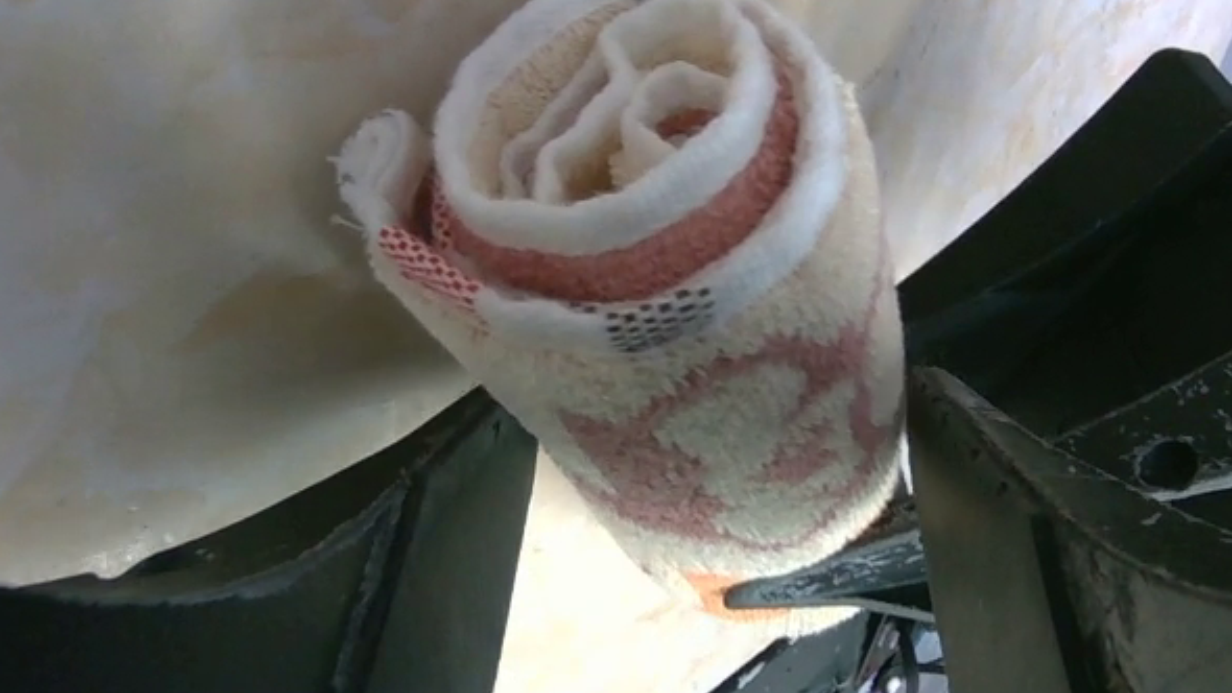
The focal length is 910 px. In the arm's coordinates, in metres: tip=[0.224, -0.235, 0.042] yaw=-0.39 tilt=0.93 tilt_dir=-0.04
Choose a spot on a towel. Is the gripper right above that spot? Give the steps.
Towel: at (621, 226)
Spot straight below the gripper: (577, 314)
Gap right in the picture ≈ -0.032 m (as if seen from straight overhead; perspective puts the point's pixel right of the landing spot)
Gap up in the picture ≈ 0.051 m
Picture right, in the arm's axes = (cos(yaw), sin(yaw)) = (cos(-0.39), sin(-0.39)) = (0.925, -0.380)
Picture up, in the arm's axes = (-sin(yaw), cos(yaw)) = (0.380, 0.925)
Move = gap right × picture right + gap up × picture up = -0.032 × (0.925, -0.380) + 0.051 × (0.380, 0.925) = (-0.010, 0.059) m
Target = tip + move = (0.224, -0.235) + (-0.010, 0.059) = (0.214, -0.176) m
Length of the move = √((-0.010)² + 0.059²) = 0.060 m
Lined up (within 0.02 m)? 0.060 ≥ 0.02, so no
